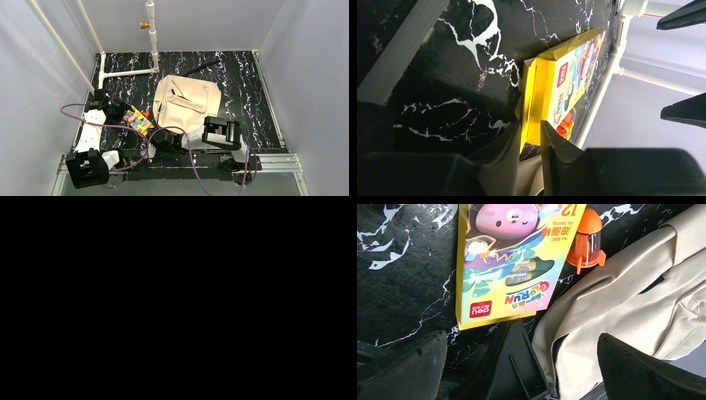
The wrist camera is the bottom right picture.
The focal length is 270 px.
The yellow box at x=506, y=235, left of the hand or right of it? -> left
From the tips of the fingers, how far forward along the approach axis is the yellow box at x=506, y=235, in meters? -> 0.073
